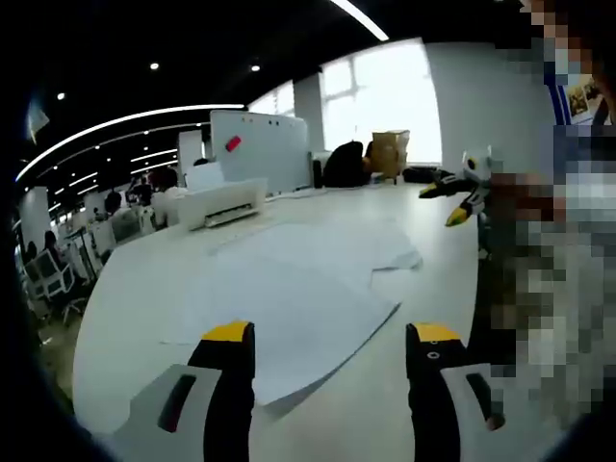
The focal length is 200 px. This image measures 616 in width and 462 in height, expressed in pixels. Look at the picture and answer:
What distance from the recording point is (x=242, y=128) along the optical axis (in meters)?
1.114

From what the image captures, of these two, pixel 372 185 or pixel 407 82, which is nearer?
pixel 372 185

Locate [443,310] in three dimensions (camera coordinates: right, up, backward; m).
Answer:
(0.149, -0.098, -0.210)

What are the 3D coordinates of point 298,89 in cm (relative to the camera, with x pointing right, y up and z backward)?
(-44.7, 250.8, -293.0)

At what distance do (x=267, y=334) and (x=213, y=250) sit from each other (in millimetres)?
358

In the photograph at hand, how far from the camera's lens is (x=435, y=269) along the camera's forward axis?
30.6 centimetres

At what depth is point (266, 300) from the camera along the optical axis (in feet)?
0.893

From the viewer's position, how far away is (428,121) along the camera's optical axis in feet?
6.544

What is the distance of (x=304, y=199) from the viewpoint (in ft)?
3.596

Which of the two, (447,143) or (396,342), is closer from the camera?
(396,342)

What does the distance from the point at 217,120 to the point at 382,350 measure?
1312 millimetres

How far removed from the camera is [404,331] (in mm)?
193

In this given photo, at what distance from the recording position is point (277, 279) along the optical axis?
12.89 inches

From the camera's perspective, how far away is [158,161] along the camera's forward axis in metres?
4.163

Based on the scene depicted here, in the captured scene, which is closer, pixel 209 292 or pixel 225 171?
pixel 209 292

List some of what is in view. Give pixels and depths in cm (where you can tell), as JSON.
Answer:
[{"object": "black bag", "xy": [344, 165], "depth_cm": 152.6}, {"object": "white table", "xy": [125, 289]}, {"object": "white printer", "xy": [222, 204], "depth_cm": 78.7}, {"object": "whiteboard", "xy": [260, 144], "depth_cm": 125.5}, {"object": "cardboard box", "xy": [389, 152], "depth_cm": 158.4}]

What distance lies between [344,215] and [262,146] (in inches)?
36.36

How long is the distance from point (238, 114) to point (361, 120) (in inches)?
78.38
